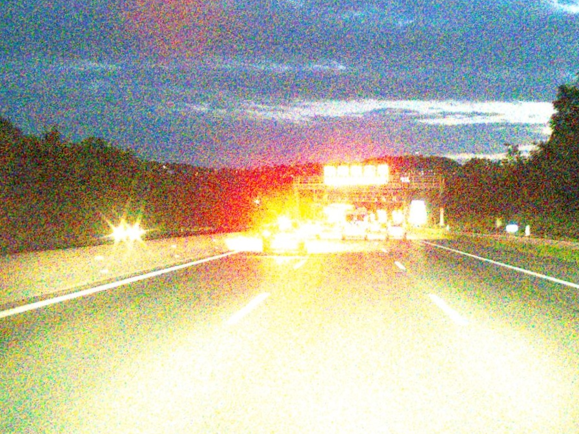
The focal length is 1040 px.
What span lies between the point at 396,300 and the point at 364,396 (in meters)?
11.0

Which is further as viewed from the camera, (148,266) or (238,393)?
(148,266)

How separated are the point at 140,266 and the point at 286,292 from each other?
857cm

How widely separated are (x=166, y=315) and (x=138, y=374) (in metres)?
6.28

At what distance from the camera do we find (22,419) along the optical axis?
809 centimetres

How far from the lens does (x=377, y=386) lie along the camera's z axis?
961 centimetres

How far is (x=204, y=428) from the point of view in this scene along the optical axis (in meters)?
7.74

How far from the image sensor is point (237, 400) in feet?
29.1

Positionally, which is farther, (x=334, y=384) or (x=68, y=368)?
(x=68, y=368)

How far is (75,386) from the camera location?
9.52 metres

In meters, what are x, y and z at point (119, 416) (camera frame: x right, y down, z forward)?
(-1.30, 1.46, 8.17)

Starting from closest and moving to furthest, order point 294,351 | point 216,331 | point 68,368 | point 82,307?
point 68,368 → point 294,351 → point 216,331 → point 82,307

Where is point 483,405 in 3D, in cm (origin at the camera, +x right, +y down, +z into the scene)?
(163, 151, 863)

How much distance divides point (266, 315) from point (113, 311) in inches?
99.3

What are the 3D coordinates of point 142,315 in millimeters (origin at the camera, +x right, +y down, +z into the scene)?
(-2260, 1459, 16477)

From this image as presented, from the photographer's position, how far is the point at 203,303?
18912mm

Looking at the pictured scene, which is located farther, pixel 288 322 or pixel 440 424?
pixel 288 322

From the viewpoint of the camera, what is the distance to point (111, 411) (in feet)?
27.8

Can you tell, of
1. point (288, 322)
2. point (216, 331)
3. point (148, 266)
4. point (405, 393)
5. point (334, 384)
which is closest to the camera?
point (405, 393)

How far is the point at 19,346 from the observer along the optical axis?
41.2 feet

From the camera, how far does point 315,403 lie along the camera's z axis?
8669 millimetres

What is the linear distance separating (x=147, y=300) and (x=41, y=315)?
3235 mm

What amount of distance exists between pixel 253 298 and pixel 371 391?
10.7 metres
